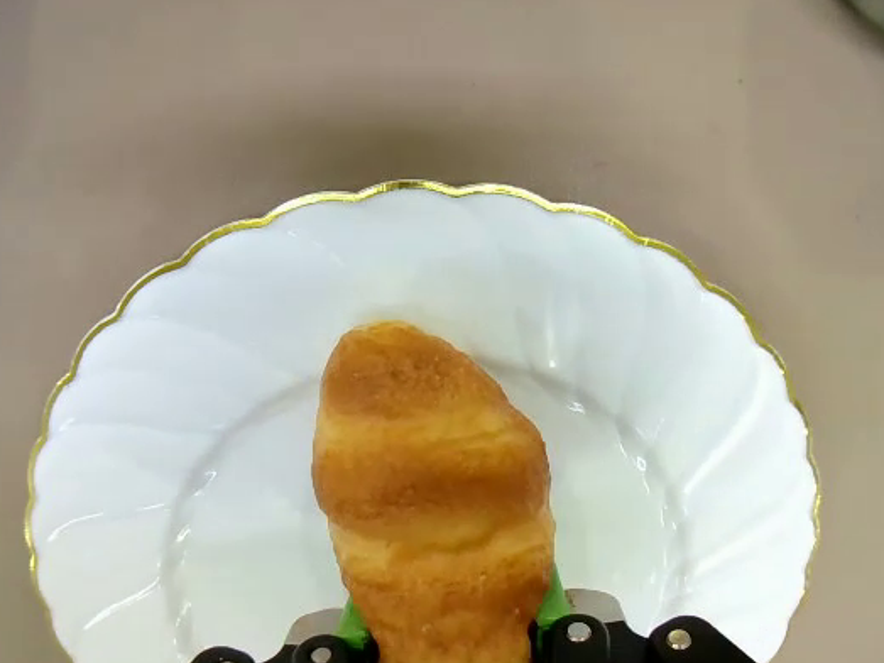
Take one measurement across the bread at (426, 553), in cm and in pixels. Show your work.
Real span ≈ 4.1 cm
Edges: (339, 561), (551, 543)
Span in pixels = √((551 − 339)² + (561 − 543)²) = 213 px
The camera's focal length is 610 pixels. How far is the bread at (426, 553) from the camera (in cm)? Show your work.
Distance from the camera = focal length × real span ÷ span in pixels = 610 × 4.1 ÷ 213 = 11.7 cm
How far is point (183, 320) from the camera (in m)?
0.13
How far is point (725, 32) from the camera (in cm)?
11.6
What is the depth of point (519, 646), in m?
0.11
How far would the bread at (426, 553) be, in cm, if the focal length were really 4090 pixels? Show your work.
Distance from the camera = focal length × real span ÷ span in pixels = 4090 × 4.1 ÷ 213 = 78.7 cm
